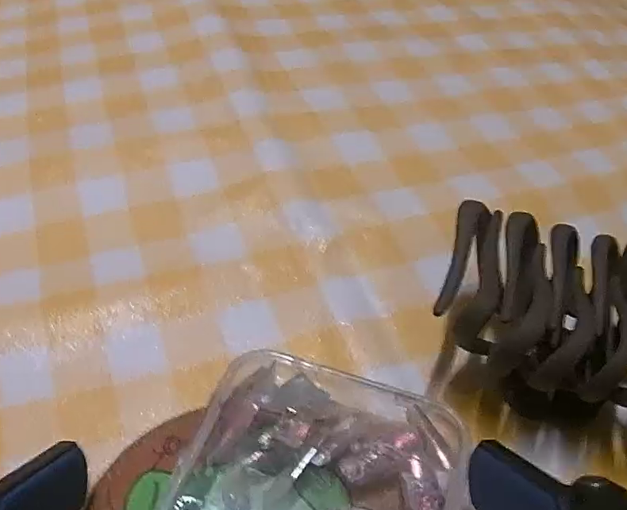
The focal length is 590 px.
Is point (218, 451) more in the foreground than the yellow-and-white checked cloth seen at (154, 110)?
1. Yes 2. No

1.

Estimate how far from the lens point (412, 128) is.
1. 285 mm 2. 191 mm

1.

How far away from the viewer does point (509, 392) sit?
1. 91 mm 2. 191 mm

2.

Looking at this photo, what's the depth of point (442, 183)?
1. 531 mm 2. 260 mm

2.

